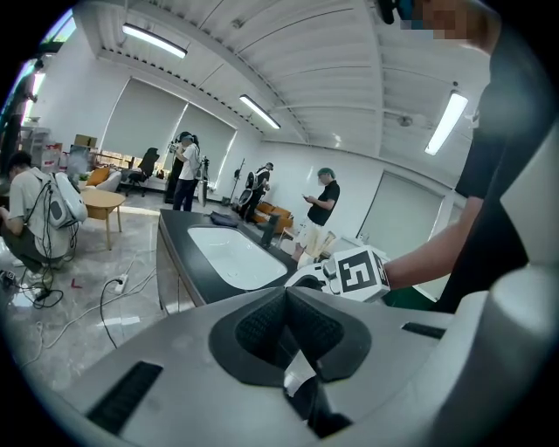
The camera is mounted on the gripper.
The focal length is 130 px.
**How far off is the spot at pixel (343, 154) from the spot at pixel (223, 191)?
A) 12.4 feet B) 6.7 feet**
A

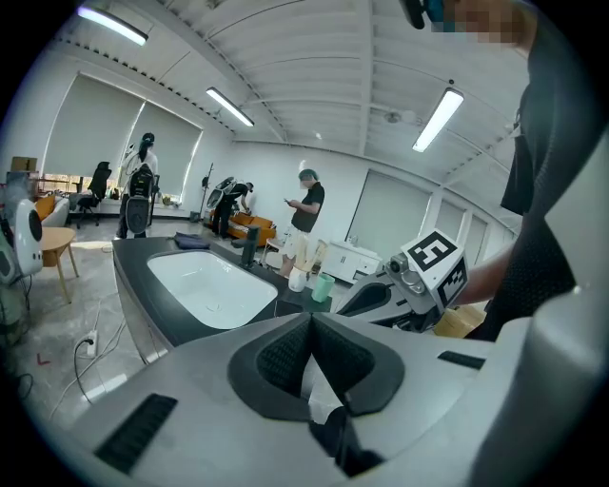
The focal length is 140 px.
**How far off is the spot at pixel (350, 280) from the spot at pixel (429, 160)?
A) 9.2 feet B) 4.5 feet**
A

